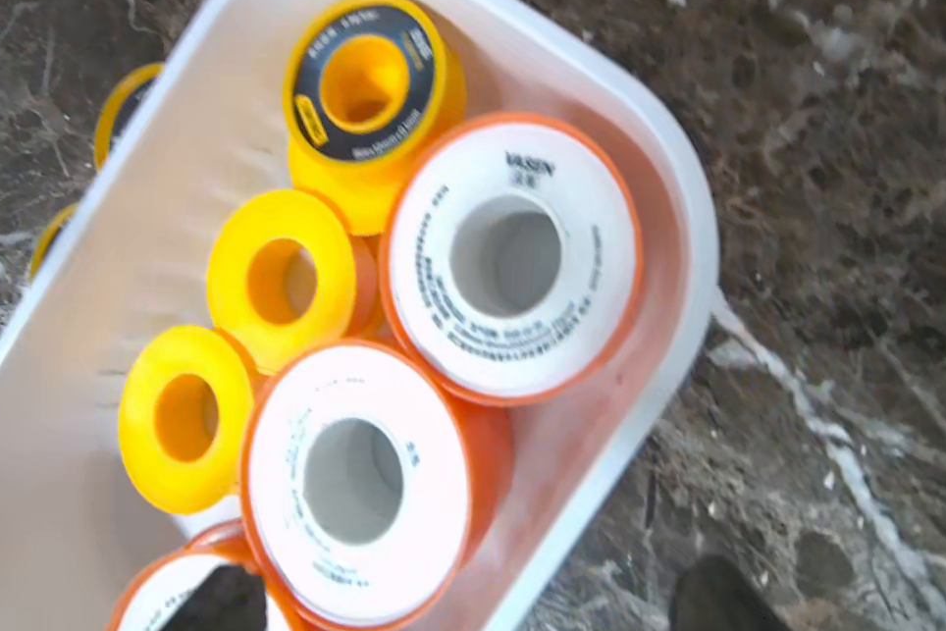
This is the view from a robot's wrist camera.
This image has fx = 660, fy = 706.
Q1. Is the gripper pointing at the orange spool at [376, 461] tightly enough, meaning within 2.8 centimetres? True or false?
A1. False

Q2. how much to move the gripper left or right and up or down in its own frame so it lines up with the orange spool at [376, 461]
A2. Left 2.7 centimetres, then down 5.4 centimetres

